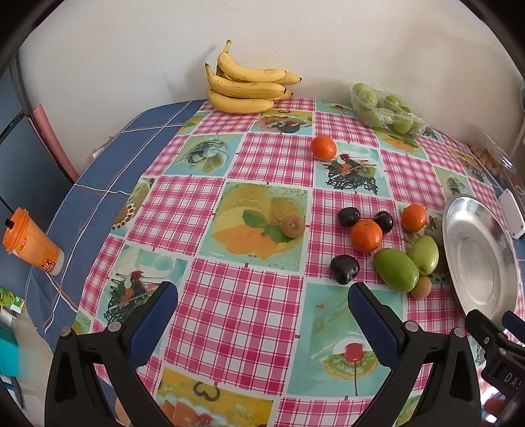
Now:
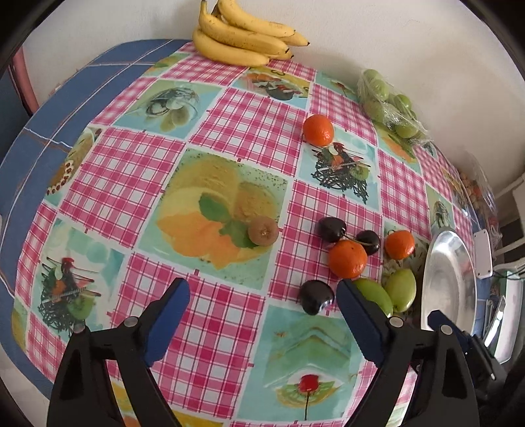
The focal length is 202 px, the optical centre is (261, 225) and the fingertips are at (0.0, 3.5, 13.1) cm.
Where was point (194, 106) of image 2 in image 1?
[225, 152]
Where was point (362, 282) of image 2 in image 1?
[384, 252]
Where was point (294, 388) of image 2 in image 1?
[340, 358]
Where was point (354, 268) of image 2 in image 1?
[371, 241]
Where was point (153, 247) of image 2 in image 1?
[210, 252]
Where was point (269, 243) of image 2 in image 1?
[299, 234]
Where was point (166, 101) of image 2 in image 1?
[202, 151]
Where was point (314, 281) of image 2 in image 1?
[341, 256]
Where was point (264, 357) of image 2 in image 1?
[308, 328]
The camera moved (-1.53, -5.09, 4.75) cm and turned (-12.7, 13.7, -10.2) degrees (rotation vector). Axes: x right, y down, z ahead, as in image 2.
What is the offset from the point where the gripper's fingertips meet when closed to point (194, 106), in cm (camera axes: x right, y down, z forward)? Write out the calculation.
Match in image 1: (225, 152)
Lens distortion: too large to triangulate
Depth by eye ≈ 21.8 cm
Right of the camera ≈ -8.7 cm
Down from the camera ≈ -15.4 cm
Offset = (right, down, depth) − fingertips = (-8.7, -15.4, 21.8) − (0.0, 3.5, 13.1) = (-8.7, -18.9, 8.7) cm
Between the fingers? no
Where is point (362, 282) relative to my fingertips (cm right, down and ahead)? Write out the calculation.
Match in image 1: (384, 252)
Lens distortion: large, but it mostly cancels out here
Corrected for the turn = (384, 252) rotated by (12.7, -13.7, 10.2) degrees = (322, 222)
Shift in y = 222 − 282 = -60 px
Pixels from centre = 222 − 225 = -3 px
Depth = (focal length × move down − pixels from centre × move ahead) ÷ shift = (202 × (-5.09) − (-3) × 4.75) ÷ (-60) = (-1028.18 − (-14.25)) ÷ (-60) = -1013.93 ÷ (-60) = 16.9 cm
Right of the camera ≈ 9.5 cm
Down from the camera ≈ 5.4 cm
Offset = (right, down, depth) − fingertips = (9.5, 5.4, 16.9) − (0.0, 3.5, 13.1) = (9.5, 1.9, 3.8) cm
Between the fingers? no
